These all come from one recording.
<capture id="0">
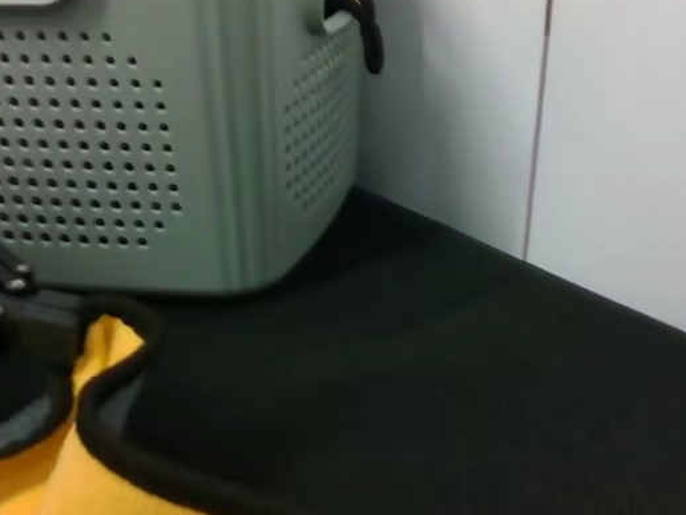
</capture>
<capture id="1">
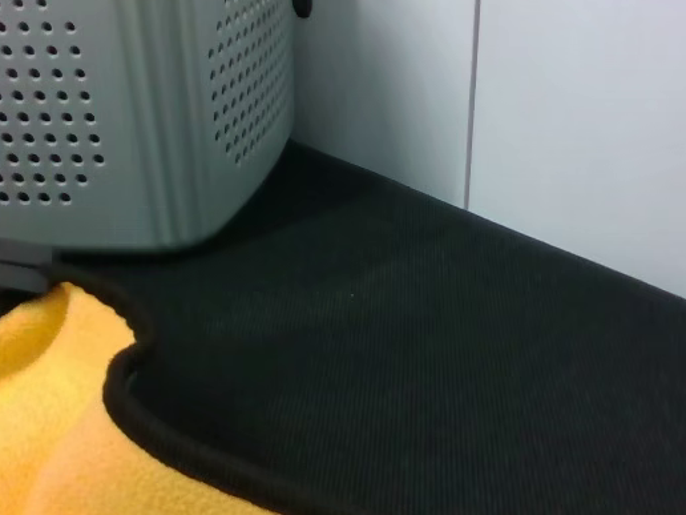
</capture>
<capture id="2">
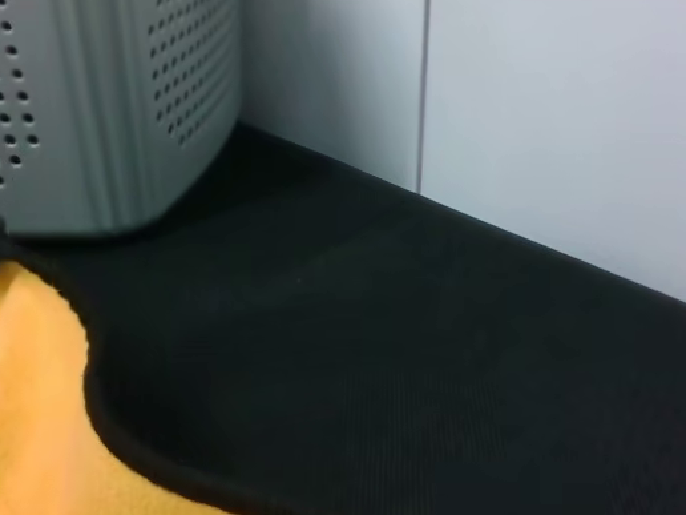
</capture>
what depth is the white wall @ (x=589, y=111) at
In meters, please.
~0.412m

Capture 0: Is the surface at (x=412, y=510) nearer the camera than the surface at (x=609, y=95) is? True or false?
true

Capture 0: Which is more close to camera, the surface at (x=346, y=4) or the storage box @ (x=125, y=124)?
the storage box @ (x=125, y=124)

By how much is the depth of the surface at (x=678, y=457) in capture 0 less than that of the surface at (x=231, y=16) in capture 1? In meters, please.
0.083m

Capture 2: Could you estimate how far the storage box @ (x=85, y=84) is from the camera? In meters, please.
~0.358m

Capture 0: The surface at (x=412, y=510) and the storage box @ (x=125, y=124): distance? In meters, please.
~0.212m

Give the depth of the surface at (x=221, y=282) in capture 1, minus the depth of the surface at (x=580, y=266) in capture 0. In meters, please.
-0.096m

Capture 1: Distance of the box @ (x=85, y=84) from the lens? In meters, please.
~0.358m

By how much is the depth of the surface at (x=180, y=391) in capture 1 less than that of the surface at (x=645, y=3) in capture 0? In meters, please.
0.089m

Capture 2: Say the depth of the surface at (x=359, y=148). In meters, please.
~0.547m

